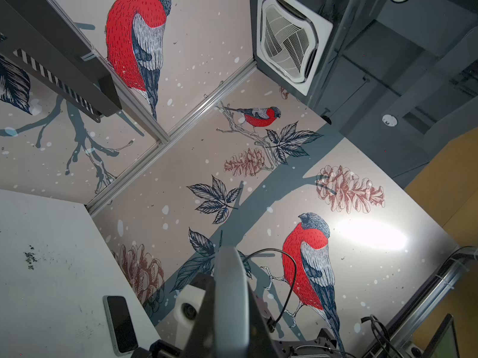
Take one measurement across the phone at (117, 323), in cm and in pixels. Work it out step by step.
True size ~ 6.3 cm
Edge pixels: (108, 326), (131, 321)
Size in pixels = sqrt((131 - 108)**2 + (326 - 321)**2) = 24 px
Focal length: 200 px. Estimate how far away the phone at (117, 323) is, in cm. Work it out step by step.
Distance from the camera = focal length * true size / size in pixels = 200 * 6.3 / 24 = 52.5 cm
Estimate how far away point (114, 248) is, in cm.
81.7
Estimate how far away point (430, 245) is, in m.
0.680
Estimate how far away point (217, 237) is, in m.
0.763
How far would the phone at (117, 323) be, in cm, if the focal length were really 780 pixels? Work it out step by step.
Distance from the camera = focal length * true size / size in pixels = 780 * 6.3 / 24 = 204.8 cm
